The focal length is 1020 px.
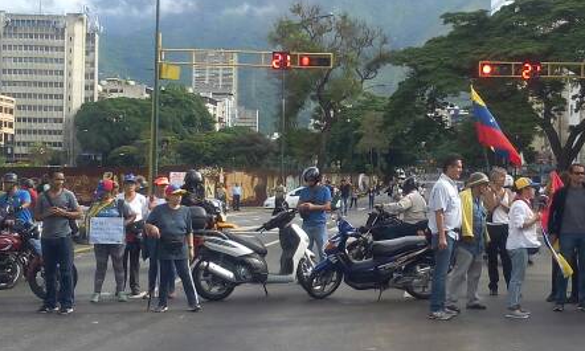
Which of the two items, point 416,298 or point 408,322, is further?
point 416,298

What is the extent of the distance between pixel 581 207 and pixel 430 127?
1270 inches

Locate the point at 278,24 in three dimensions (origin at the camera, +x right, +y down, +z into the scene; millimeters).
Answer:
(-784, -8733, 59305)

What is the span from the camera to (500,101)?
4183 centimetres

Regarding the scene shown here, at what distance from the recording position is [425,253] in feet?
43.3

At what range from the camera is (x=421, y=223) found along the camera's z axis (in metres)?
13.4

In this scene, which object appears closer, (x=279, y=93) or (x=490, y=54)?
(x=490, y=54)

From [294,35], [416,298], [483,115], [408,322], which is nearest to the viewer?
[408,322]

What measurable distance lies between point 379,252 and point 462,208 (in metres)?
1.81

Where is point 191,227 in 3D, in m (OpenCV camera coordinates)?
(-1.23, 0.63, 12.67)

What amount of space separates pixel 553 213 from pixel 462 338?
3.02 m

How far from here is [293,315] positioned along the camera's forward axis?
12243mm

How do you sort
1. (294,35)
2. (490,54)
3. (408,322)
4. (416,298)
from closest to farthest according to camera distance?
(408,322), (416,298), (490,54), (294,35)

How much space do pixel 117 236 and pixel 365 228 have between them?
3.33m

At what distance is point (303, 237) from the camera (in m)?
14.5

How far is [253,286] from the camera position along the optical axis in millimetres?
15782

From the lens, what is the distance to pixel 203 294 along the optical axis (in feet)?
45.1

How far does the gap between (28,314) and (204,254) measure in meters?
2.42

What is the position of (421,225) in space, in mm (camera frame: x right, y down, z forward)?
(1700, 663, 13385)

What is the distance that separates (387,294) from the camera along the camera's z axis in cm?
1444

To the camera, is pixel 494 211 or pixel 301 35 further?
pixel 301 35

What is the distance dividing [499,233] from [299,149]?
2282 inches

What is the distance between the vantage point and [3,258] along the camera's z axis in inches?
565
